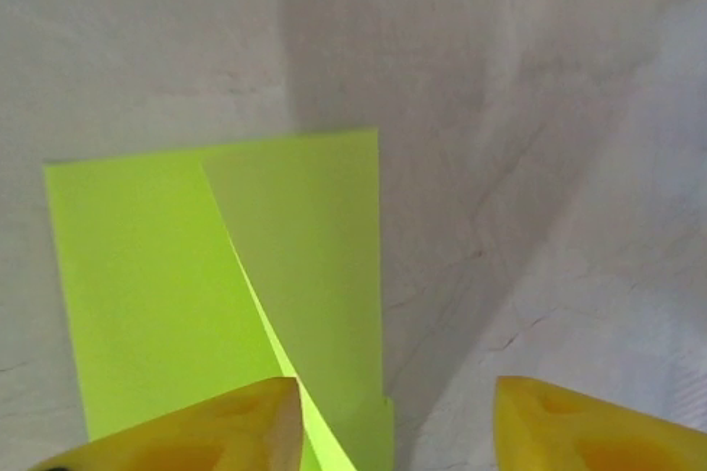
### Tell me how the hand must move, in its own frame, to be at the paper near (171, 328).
5.7 centimetres left / 2.2 centimetres down / 4.6 centimetres forward

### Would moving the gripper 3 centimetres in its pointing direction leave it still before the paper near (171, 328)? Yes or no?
Yes

